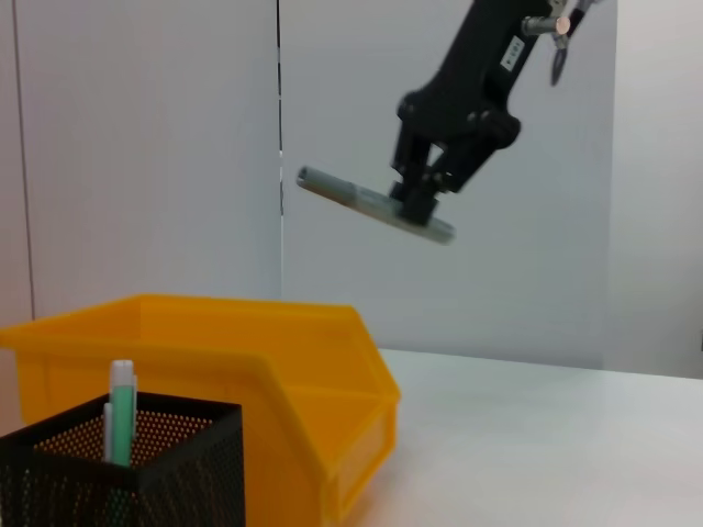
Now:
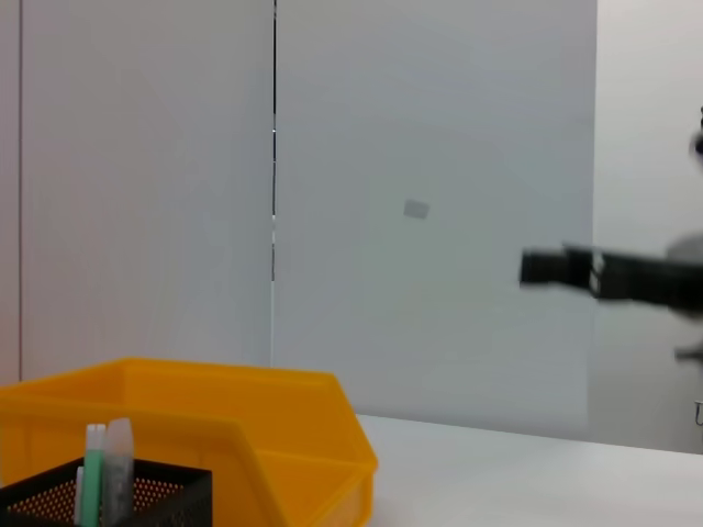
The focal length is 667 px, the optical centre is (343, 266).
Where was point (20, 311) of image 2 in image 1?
[29, 248]
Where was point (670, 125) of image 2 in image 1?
[684, 47]
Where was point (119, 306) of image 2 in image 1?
[129, 243]
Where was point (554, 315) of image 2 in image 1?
[572, 244]
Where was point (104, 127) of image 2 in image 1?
[104, 54]
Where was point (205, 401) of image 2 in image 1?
[224, 336]
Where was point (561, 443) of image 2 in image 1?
[578, 371]
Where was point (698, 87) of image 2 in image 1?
out of view
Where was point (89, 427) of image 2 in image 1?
[115, 363]
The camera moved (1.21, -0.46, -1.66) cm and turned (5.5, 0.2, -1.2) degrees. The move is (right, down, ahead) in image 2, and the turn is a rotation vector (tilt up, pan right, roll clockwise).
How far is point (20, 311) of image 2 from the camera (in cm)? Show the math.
Match in image 1: (29, 248)
Lens distortion: small
Corrected for the turn = (29, 248) rotated by (-5.5, -0.2, 1.2) degrees = (25, 305)
Parallax in y = 305 - 311 = -6 px, too small to triangulate
Depth by eye: about 52.6 cm
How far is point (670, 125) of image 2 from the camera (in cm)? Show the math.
Match in image 1: (684, 47)
Lens distortion: small
Corrected for the turn = (684, 47) rotated by (-5.5, -0.2, 1.2) degrees = (676, 123)
Parallax in x = 676 - 670 = 6 px, too small to triangulate
Depth by eye: about 219.7 cm
